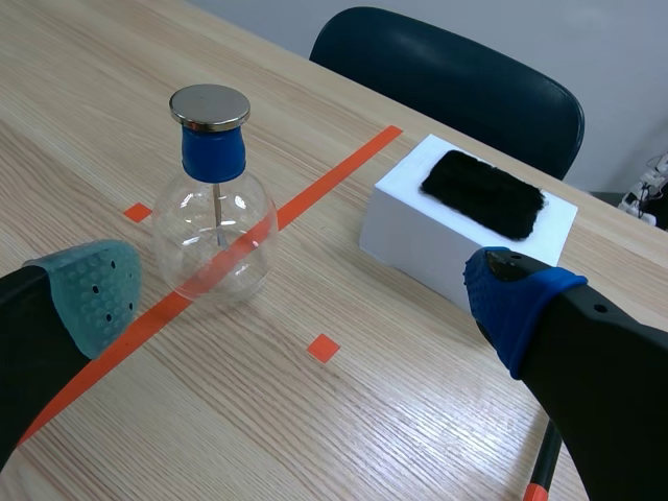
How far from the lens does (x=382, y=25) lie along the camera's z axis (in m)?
0.624

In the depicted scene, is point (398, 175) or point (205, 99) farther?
point (398, 175)

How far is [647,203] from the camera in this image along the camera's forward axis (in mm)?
1427

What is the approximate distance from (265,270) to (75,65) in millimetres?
430

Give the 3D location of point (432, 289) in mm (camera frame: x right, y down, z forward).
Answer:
(84, 38, 374)

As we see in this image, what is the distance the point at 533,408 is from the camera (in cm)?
31.4

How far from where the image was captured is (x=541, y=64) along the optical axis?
1.238m

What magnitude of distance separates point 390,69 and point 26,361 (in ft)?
2.106

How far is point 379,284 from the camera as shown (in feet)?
1.214

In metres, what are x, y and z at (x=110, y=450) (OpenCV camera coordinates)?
(-0.143, 0.126, 0.250)

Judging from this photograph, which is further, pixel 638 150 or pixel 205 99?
pixel 638 150

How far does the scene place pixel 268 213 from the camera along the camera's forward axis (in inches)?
11.98

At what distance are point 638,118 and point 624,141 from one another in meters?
0.087

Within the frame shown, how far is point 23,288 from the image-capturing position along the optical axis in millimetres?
77

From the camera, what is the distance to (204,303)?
1.053 ft

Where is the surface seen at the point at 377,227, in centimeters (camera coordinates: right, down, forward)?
(3.3, -1.9, 36.8)

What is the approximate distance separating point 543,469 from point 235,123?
0.289 m

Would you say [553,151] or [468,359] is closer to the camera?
[468,359]

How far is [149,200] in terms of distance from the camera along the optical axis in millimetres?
391

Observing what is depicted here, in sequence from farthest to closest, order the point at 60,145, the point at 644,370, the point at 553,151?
the point at 553,151
the point at 60,145
the point at 644,370

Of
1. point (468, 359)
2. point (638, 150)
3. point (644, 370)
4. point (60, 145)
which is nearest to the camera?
point (644, 370)

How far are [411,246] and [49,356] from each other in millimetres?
300

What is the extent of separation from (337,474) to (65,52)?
616 millimetres
